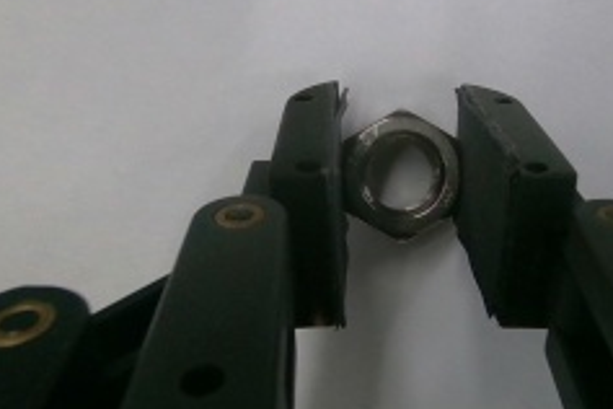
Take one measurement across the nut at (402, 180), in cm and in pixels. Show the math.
True size ≈ 2.2 cm
Endpoints: (402, 112), (402, 239)
Size in the image = 239 − 112 = 127 px
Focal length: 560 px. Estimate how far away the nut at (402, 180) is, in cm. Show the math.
Distance = focal length × true size ÷ size in the image = 560 × 2.2 ÷ 127 = 9.7 cm
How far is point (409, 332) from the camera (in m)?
0.112
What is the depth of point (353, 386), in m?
0.112
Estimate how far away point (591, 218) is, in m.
0.079
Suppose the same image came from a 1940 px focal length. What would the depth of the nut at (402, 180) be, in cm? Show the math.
Distance = focal length × true size ÷ size in the image = 1940 × 2.2 ÷ 127 = 33.6 cm
